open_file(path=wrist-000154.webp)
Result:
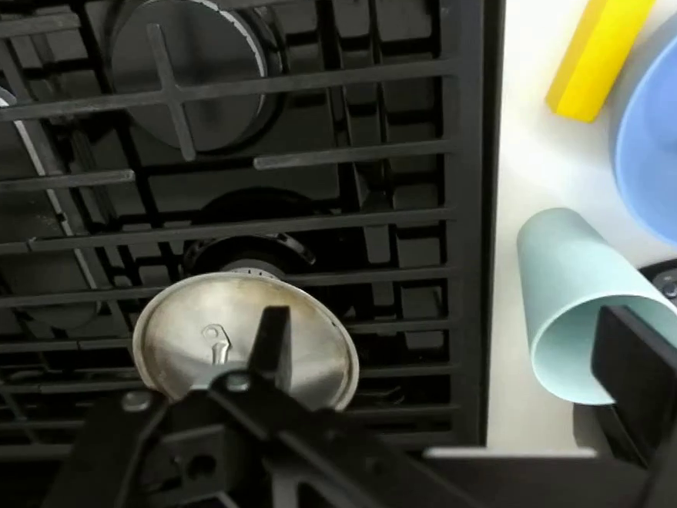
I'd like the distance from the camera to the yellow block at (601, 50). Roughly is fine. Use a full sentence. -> The yellow block at (601, 50) has a depth from the camera of 37cm.
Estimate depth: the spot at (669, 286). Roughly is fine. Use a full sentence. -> The distance between the camera and the spot at (669, 286) comes out to 44cm.
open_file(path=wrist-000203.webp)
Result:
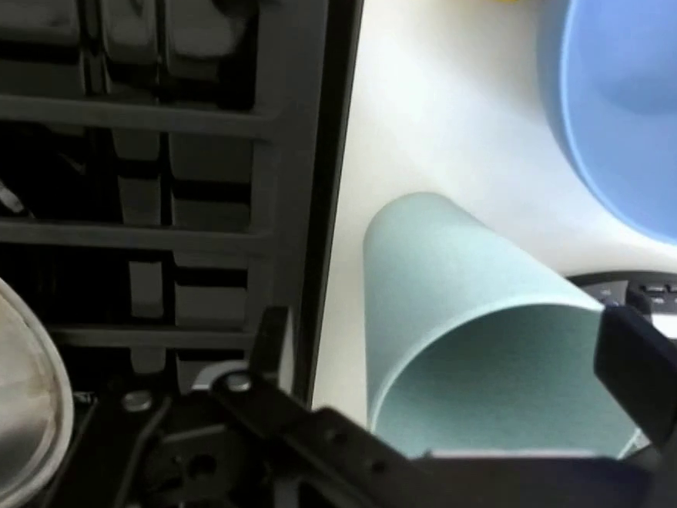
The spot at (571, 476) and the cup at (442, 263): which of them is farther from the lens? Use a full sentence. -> Ranking the spot at (571, 476) and the cup at (442, 263) by depth, the farther comes out as the cup at (442, 263).
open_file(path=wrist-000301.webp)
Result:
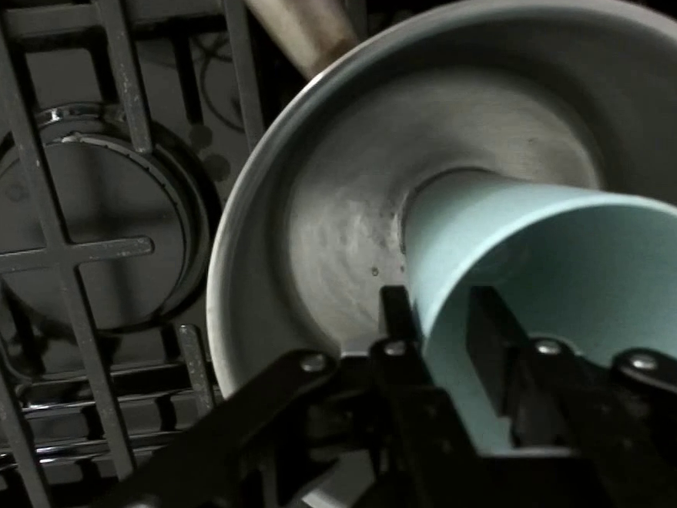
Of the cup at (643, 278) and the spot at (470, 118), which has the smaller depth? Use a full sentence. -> In the comparison between the cup at (643, 278) and the spot at (470, 118), the closer to the camera is the cup at (643, 278).
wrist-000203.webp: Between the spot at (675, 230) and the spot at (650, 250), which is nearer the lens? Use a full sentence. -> Between the spot at (650, 250) and the spot at (675, 230), the one that comes first in depth is the spot at (675, 230).
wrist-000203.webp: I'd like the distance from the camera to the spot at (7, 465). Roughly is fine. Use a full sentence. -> Measured from the camera, the spot at (7, 465) is 27cm away.
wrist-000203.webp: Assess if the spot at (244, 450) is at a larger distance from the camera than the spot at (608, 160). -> nope
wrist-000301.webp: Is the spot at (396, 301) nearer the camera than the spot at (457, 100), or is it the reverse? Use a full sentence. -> Between the spot at (396, 301) and the spot at (457, 100), the one more in the foreground is the spot at (396, 301).
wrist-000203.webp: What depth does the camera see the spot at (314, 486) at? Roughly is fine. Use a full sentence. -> Seen from the camera, the spot at (314, 486) lies at a depth of 9cm.
